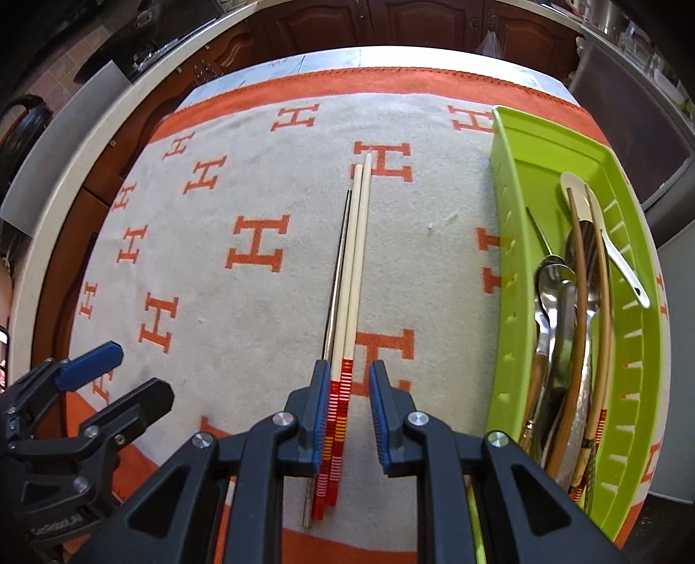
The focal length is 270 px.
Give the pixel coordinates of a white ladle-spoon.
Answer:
(604, 234)

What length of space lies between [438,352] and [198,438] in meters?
0.123

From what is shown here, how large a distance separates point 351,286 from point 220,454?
0.116 meters

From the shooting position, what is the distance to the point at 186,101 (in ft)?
1.051

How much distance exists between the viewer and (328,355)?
0.150 m

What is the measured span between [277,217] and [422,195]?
0.346ft

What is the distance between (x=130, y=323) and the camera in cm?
18.6

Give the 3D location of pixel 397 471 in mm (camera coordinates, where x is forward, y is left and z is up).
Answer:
(67, -15, -52)

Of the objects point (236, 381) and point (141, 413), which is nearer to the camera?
point (141, 413)

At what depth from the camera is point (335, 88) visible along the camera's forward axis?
229 millimetres

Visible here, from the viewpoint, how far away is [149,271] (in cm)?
19.7

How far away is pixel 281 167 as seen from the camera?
200 millimetres

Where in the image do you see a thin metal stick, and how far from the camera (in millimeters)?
[338, 277], 163 millimeters

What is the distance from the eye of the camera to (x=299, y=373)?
0.150 m

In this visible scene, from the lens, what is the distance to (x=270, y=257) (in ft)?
0.575

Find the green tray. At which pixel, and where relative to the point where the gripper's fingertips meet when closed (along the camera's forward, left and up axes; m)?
(504, 260), offset (0.011, -0.094, 0.060)

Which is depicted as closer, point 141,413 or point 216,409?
point 141,413

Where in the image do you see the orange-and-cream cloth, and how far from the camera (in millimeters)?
[261,312], 165 millimeters

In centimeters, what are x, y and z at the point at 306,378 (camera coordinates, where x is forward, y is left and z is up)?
(14.8, 2.4, -4.6)

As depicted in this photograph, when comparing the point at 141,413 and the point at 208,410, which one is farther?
the point at 208,410

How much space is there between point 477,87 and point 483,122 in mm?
79
